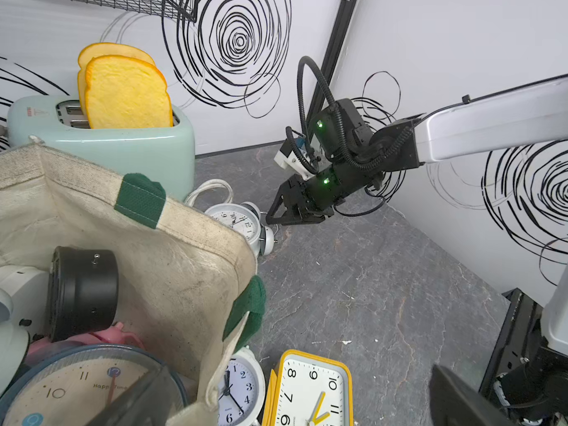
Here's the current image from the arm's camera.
how far left right up down to get on the blue-rimmed clock at x=77, y=401
16.5 centimeters left / 11.8 centimeters down
How far does the black cylinder at x=84, y=293 sit to either side of the jaws?
20.4 centimeters left
Along the gripper's forward direction, how far do the fingertips have left to the black cylinder at x=84, y=293?
~14.1 centimeters
How far ahead of the fingertips is the blue-rimmed clock at x=77, y=401, measured along the gripper's pointing direction?
~6.3 centimeters
